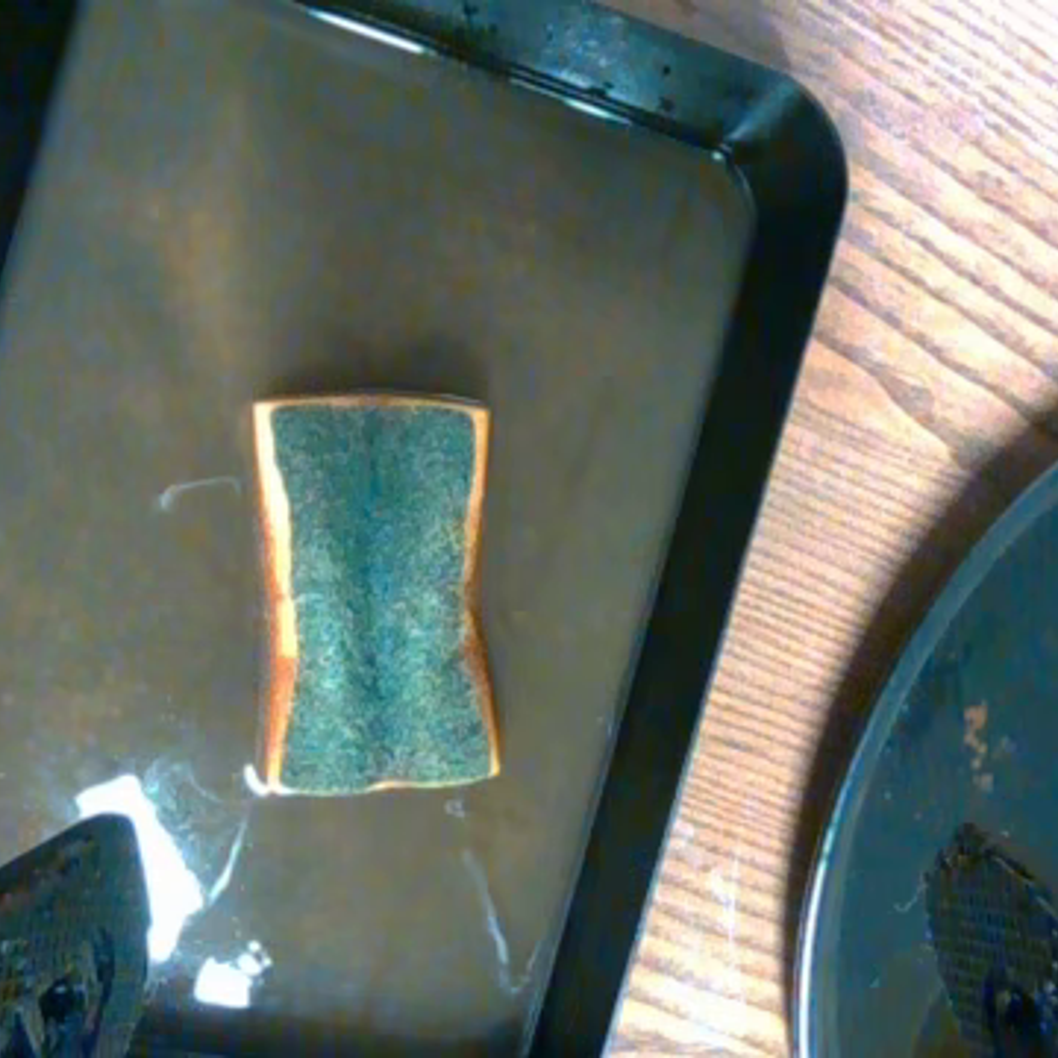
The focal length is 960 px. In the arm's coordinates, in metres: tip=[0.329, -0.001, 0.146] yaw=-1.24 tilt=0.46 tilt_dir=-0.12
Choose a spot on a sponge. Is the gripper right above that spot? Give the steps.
Sponge: pixel (377, 598)
Going straight down, the gripper lands at: (414, 644)
Error right in the image ≈ -0.009 m
Error up in the image ≈ 0.011 m
Image right, in the arm's axes = (cos(yaw), sin(yaw)) = (cos(-1.24), sin(-1.24)) = (0.325, -0.946)
Image up, in the arm's axes = (-sin(yaw), cos(yaw)) = (0.946, 0.325)
Move = error right · image right + error up · image up = -0.009 · (0.325, -0.946) + 0.011 · (0.946, 0.325) = (0.007, 0.012) m
New position = tip + move = (0.329, -0.001) + (0.007, 0.012) = (0.336, 0.011) m
Distance to move = √(0.007² + 0.012²) = 0.014 m
Lined up (within 0.02 m)? 0.014 < 0.02, so yes
